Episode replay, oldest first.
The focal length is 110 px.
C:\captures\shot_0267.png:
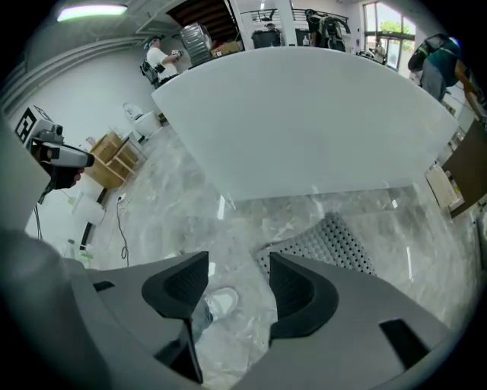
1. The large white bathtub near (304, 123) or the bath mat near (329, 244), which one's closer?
the large white bathtub
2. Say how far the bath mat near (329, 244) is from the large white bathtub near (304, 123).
19.7 inches
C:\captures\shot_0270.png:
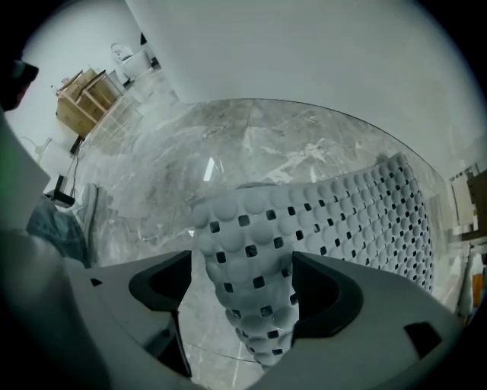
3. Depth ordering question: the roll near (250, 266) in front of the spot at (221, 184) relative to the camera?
yep
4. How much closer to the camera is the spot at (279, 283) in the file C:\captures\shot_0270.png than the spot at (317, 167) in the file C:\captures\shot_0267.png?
12.5 inches
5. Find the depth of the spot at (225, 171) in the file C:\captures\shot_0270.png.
7.3 inches
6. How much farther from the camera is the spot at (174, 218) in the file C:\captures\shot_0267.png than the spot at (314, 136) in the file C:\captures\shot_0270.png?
19.8 inches
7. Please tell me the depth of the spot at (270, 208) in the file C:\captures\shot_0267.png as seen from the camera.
22.8 inches
